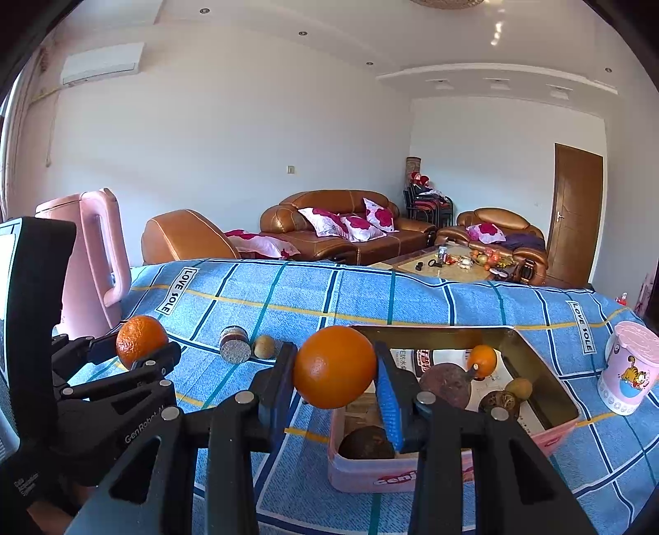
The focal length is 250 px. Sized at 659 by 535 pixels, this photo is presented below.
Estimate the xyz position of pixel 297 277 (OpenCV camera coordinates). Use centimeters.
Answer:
(-4.8, -0.8, 34.6)

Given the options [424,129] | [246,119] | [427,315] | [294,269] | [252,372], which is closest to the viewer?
[252,372]

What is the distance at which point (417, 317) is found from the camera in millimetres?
293

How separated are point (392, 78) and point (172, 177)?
3449 millimetres

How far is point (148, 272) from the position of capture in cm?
38.7

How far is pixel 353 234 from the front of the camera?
2.40 metres

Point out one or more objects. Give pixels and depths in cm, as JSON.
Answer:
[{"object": "large brown-purple fruit", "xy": [447, 381], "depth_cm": 17.2}, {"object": "pink tin", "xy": [371, 473], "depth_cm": 11.3}]

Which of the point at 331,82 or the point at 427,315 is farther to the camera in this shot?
the point at 331,82

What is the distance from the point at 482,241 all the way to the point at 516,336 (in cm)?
308.3

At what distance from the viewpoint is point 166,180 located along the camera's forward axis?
66.38 inches

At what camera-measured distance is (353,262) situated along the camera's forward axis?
7.014 ft

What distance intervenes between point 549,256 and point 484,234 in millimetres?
1405

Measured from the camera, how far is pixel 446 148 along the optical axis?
11.602 feet

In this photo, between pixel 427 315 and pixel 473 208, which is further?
pixel 473 208

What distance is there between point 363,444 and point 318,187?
3016 mm

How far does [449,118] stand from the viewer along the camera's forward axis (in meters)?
3.31

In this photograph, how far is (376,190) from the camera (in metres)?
3.60

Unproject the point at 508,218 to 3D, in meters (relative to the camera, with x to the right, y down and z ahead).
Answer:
(2.502, -0.924, 2.876)
